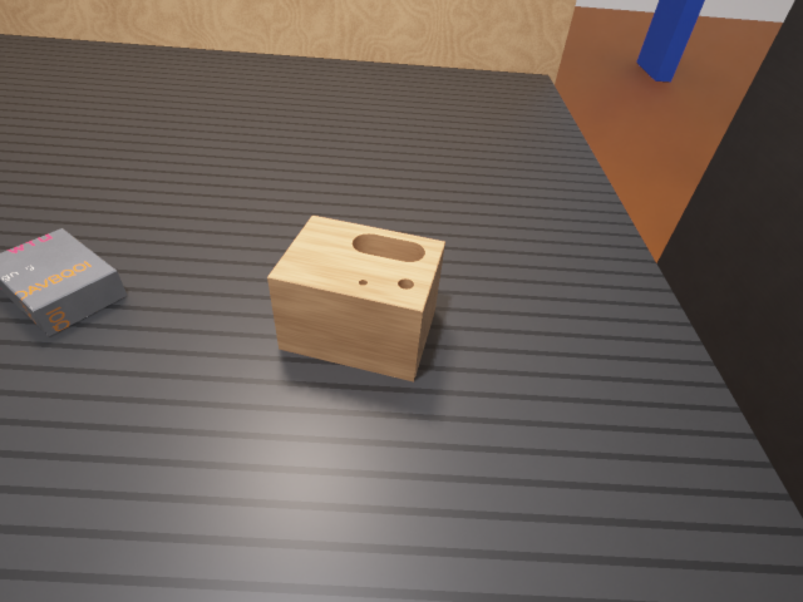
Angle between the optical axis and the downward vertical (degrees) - 47 deg
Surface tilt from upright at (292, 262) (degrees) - 90 deg
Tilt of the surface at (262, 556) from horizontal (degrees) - 0 deg
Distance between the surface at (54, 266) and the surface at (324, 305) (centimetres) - 18 centimeters
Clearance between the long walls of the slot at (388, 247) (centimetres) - 2 centimeters
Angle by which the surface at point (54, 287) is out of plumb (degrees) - 90 deg
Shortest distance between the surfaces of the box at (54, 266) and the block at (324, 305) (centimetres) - 11 centimeters
